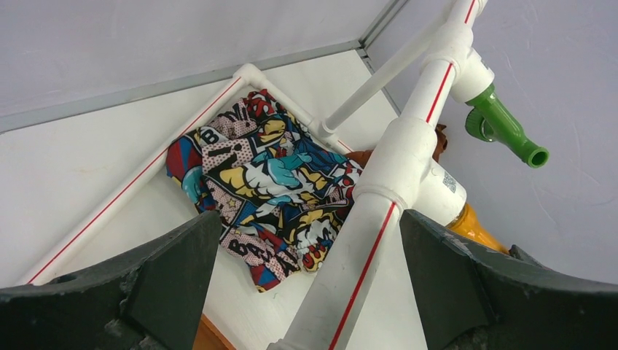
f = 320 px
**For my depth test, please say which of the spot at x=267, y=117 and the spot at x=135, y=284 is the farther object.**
spot at x=267, y=117

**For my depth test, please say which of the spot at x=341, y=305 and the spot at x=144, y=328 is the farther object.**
spot at x=341, y=305

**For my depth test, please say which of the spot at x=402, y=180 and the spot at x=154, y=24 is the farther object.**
spot at x=154, y=24

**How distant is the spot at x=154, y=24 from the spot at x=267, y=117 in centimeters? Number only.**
21.9

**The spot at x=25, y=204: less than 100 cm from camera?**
Yes.

